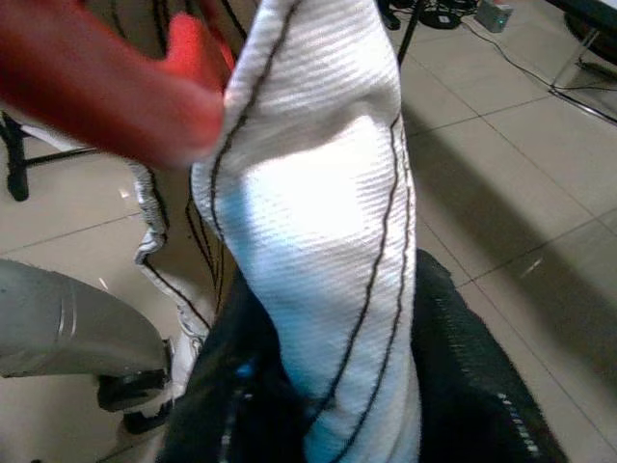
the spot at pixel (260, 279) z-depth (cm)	6.1
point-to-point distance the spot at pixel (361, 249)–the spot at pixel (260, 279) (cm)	1.7
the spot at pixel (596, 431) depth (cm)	85.5
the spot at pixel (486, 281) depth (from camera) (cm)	100.7
